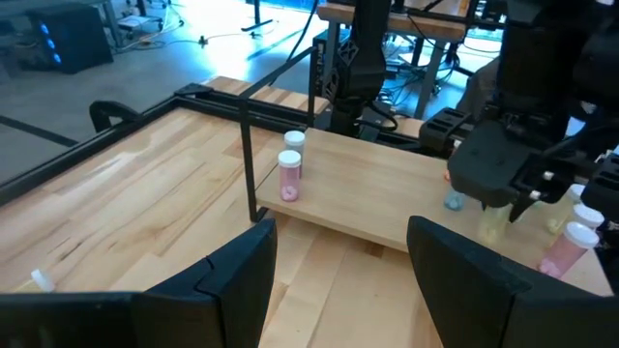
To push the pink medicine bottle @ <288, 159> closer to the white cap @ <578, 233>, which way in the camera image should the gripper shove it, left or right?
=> Right
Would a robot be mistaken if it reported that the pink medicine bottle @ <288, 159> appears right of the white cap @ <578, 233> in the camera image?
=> Yes
